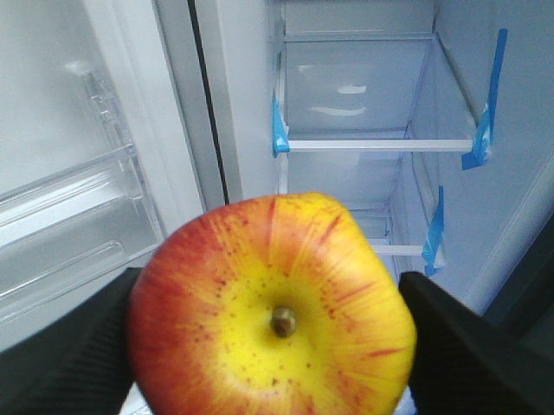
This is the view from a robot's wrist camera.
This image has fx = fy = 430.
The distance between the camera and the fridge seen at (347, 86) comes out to 90.7 cm.
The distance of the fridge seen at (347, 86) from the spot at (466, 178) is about 35.2 cm.
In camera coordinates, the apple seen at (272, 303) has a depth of 9.4 cm.
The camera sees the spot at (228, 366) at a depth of 8.7 cm.
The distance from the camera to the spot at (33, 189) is 28.7 cm.
